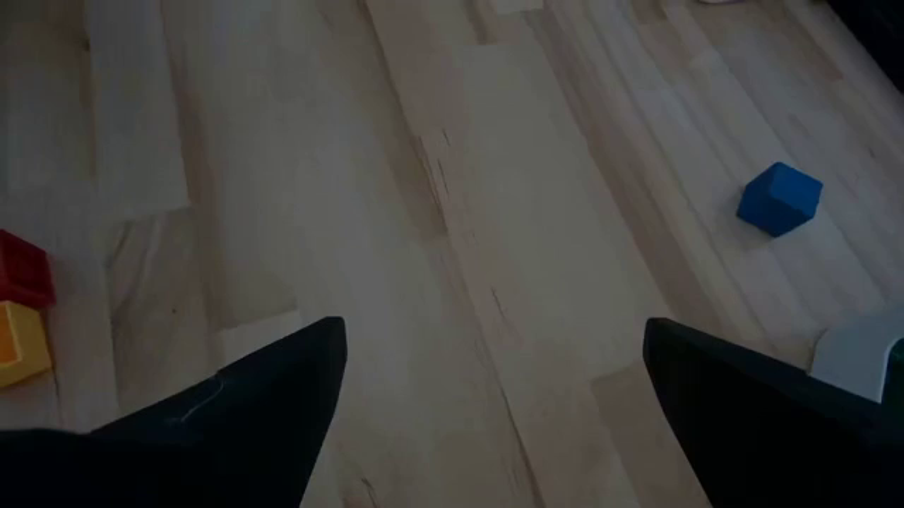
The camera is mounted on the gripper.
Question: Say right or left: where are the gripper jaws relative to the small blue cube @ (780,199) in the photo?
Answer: left

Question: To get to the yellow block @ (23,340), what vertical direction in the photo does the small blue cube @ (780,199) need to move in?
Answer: down

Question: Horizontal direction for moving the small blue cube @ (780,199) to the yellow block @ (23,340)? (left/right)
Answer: left

